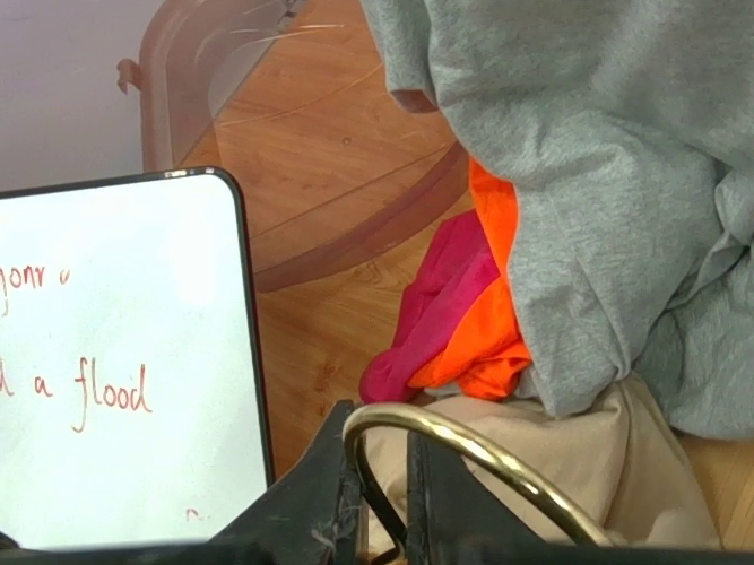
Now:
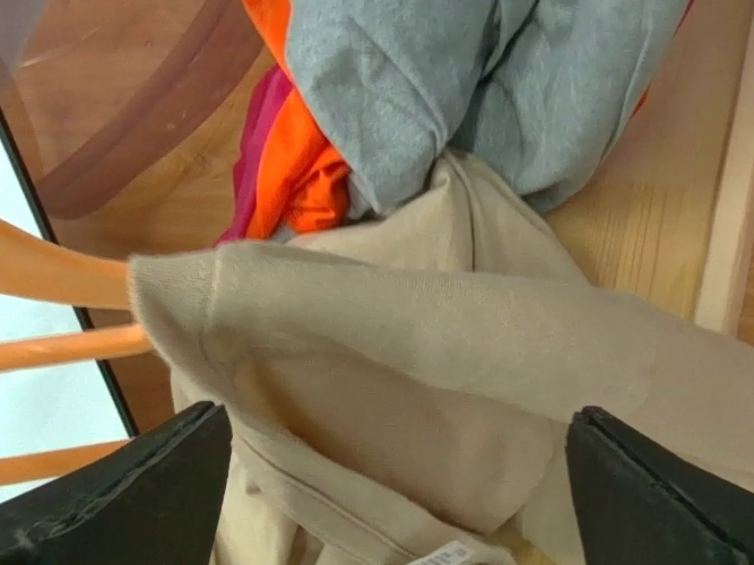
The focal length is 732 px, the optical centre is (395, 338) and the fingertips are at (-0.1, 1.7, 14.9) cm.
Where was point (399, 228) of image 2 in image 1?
[567, 437]
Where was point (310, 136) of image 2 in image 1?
[507, 332]
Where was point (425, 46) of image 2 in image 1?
[632, 299]
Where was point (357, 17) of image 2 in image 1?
[584, 265]
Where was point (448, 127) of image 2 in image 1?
[631, 366]
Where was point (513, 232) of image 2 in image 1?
[659, 459]
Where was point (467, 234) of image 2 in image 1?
[622, 456]
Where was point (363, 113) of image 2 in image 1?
[562, 335]
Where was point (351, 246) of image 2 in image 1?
[519, 437]
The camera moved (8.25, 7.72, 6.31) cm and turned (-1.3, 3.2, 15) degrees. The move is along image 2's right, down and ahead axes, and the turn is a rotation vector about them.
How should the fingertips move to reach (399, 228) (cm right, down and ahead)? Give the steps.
Match in image 1: (567, 437)
Lens distortion: small
Without the rotation = (567, 437) rotated by (1.3, -3.2, -15) degrees = (542, 377)
Parallax in y = 377 - 228 = 149 px
Pixels from centre = 377 - 338 = 39 px
Depth = (focal length × move down - pixels from centre × move ahead) / parallax = (732 × 7.72 - 39 × 6.31) / 149 = (5651.04 - 246.09) / 149 = 5404.95 / 149 = 36.3 cm
Right of the camera = (x - centre x) × depth / focal length = (399 - 395) × 36.3 / 732 = 0.2 cm
Down from the camera = (y - centre y) × depth / focal length = (228 - 338) × 36.3 / 732 = -5.5 cm
Offset = (right, down, depth) - fingertips = (0.2, -5.5, 36.3) - (-0.1, 1.7, 14.9) = (0.3, -7.2, 21.4) cm
Between the fingers? no
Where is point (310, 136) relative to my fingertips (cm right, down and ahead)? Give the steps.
Match in image 1: (507, 332)
Lens distortion: small
Without the rotation = (507, 332) rotated by (1.3, -3.2, -15) degrees = (459, 292)
Parallax in y = 292 - 136 = 156 px
Pixels from centre = 292 - 338 = -46 px
Depth = (focal length × move down - pixels from centre × move ahead) / parallax = (732 × 7.72 - (-46) × 6.31) / 156 = (5651.04 - (-290.26)) / 156 = 5941.3 / 156 = 38.1 cm
Right of the camera = (x - centre x) × depth / focal length = (310 - 395) × 38.1 / 732 = -4.4 cm
Down from the camera = (y - centre y) × depth / focal length = (136 - 338) × 38.1 / 732 = -10.5 cm
Offset = (right, down, depth) - fingertips = (-4.4, -10.5, 38.1) - (-0.1, 1.7, 14.9) = (-4.3, -12.2, 23.2) cm
Between the fingers? no
